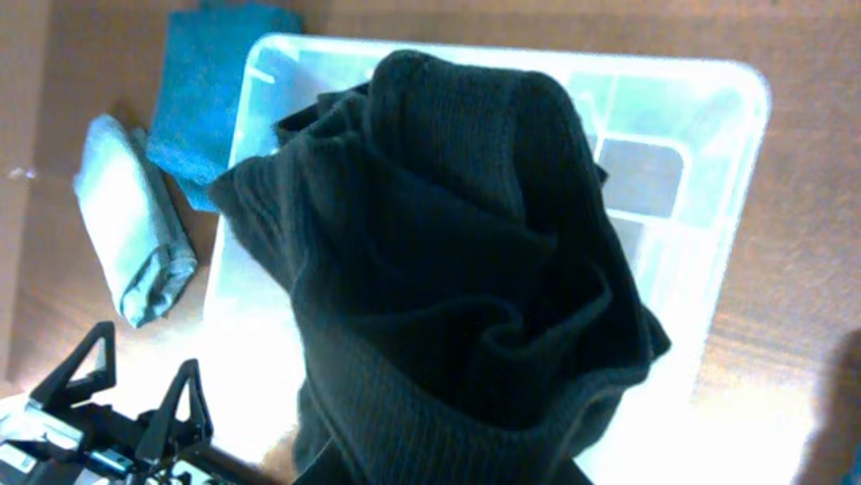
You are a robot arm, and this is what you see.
### Work out which of the grey cloth at (148, 260) and the black cloth at (420, 217) is closer to the camera.
the black cloth

### Please estimate the real-world length of the grey cloth at (148, 260), taking its longest visible dimension. [centimetres] Roughly is fine.
28 centimeters

### Tell me which of the blue garment at (213, 34) and the container is more distant from the lens.
the blue garment

### Can you estimate how far the blue garment at (213, 34) is from the black cloth at (420, 217), in centimetres? Roughly is fine.
56 centimeters

### Kindly provide the distance between the grey cloth at (148, 260) and the container at (674, 112). [centimetres] Roughly is fine.
61 centimeters

